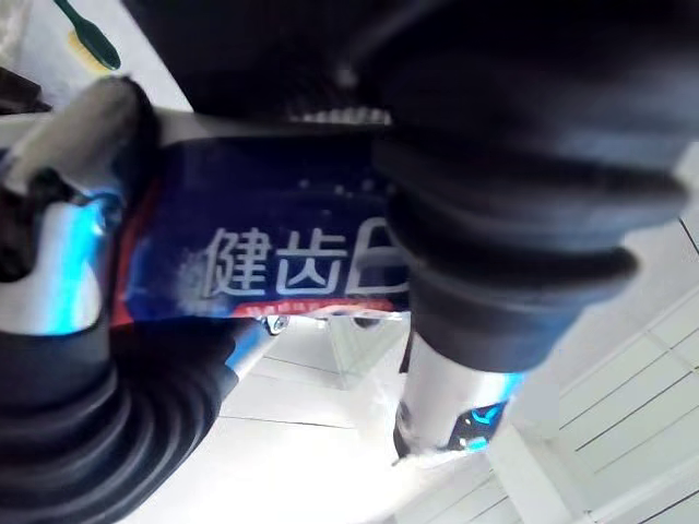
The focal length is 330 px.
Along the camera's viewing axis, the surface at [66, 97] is 43 cm out.
